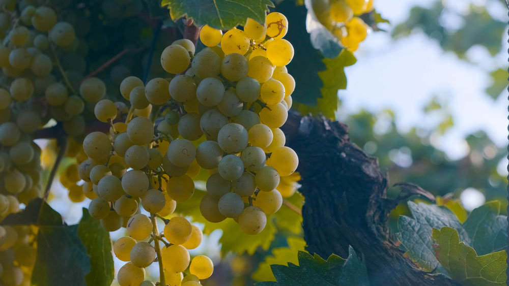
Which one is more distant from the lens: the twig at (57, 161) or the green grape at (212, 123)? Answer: The twig is further.
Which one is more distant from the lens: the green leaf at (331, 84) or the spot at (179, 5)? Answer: The green leaf at (331, 84) is further.
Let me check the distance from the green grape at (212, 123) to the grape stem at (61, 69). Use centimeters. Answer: Approximately 13.9cm.
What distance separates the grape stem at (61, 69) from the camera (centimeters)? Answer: Roughly 44.7cm from the viewpoint.
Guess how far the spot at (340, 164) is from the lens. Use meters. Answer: Its depth is about 0.435m.
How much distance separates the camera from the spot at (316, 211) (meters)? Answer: The spot at (316, 211) sits about 0.421m away.
